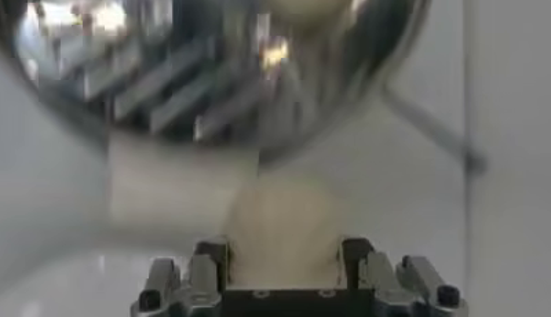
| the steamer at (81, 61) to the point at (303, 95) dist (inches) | 6 |
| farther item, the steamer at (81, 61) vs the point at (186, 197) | steamer at (81, 61) |
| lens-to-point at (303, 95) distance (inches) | 13 |
